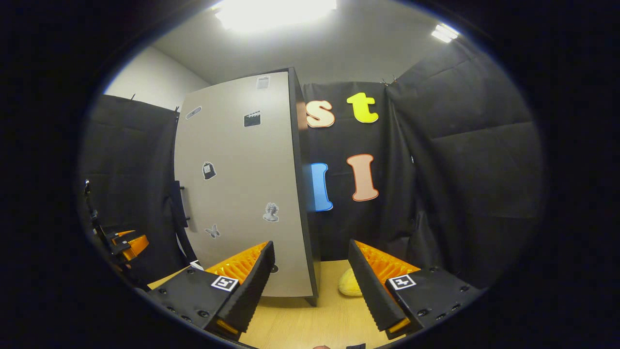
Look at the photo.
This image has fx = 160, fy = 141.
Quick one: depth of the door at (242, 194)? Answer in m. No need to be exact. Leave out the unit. 0.35
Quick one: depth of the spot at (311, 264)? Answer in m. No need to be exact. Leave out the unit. 0.35
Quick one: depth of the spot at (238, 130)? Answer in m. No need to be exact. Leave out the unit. 0.34
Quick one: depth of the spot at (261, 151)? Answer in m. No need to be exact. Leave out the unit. 0.34
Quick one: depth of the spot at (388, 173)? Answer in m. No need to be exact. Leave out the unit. 0.84
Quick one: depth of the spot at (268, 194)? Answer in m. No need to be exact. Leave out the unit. 0.35
